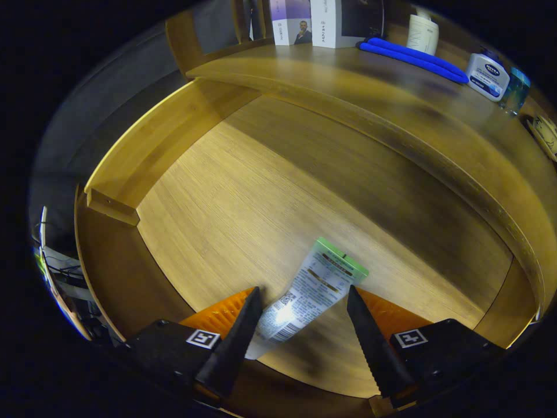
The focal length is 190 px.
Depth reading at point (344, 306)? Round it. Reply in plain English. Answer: Point (344, 306) is at a depth of 5 inches.
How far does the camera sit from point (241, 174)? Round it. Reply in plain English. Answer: Point (241, 174) has a depth from the camera of 8 inches.
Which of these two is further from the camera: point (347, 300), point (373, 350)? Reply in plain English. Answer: Between point (347, 300) and point (373, 350), the one lying at greater depth is point (347, 300).
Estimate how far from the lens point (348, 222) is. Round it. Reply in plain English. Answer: From the look of it, point (348, 222) is 6 inches from the camera.
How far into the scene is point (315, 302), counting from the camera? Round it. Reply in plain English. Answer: Point (315, 302) appears at a camera distance of 5 inches.
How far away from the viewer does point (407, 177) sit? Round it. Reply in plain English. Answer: From where the picture was taken, point (407, 177) is about 7 inches away.
